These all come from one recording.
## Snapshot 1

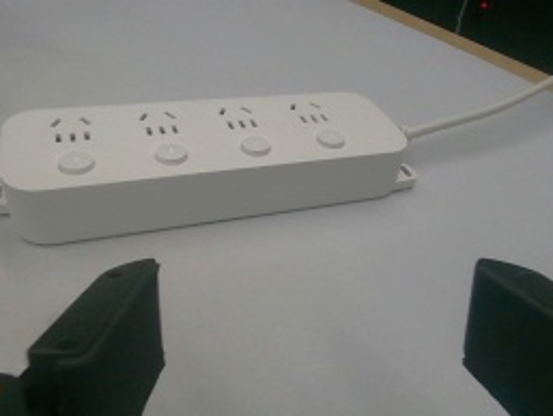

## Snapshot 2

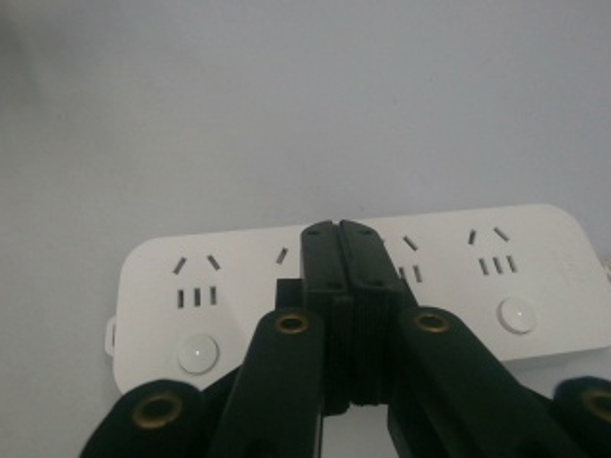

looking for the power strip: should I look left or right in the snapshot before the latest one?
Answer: left
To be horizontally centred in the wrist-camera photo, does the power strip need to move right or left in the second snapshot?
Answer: left
